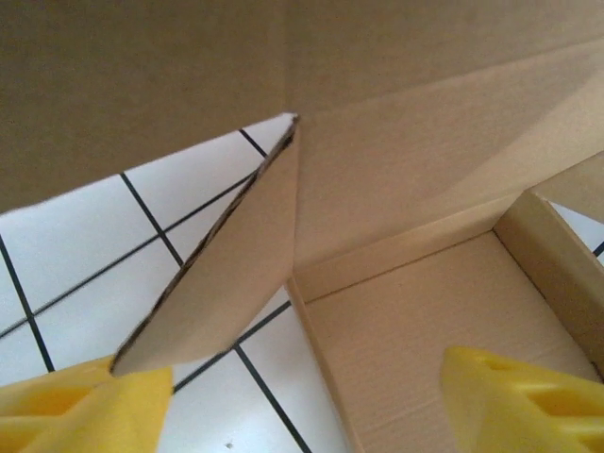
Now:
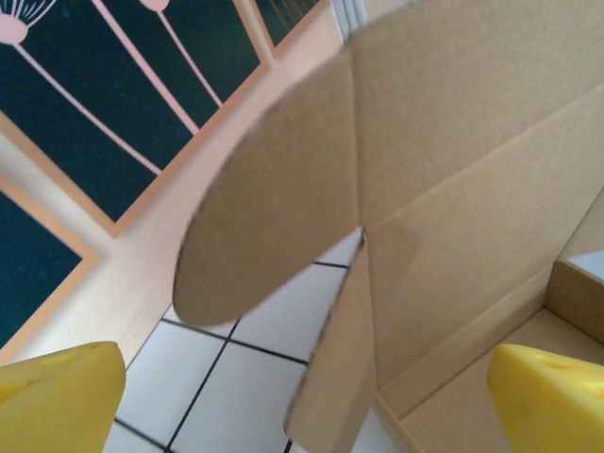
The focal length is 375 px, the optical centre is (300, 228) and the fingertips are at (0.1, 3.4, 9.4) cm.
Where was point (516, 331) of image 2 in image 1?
[456, 247]
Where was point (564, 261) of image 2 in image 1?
[535, 194]
